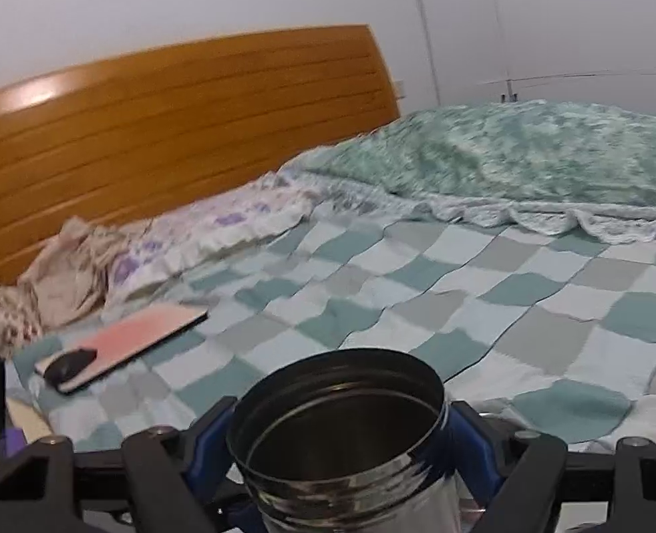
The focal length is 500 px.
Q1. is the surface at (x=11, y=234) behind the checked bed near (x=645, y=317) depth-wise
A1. yes

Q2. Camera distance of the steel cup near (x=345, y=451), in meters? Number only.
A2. 0.142

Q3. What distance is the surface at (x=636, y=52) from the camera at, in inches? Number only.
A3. 61.5

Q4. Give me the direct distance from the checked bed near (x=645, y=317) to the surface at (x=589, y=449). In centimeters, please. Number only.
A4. 24.6

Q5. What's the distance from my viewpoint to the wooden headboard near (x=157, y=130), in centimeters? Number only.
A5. 143.4

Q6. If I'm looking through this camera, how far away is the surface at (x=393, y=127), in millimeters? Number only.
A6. 1433

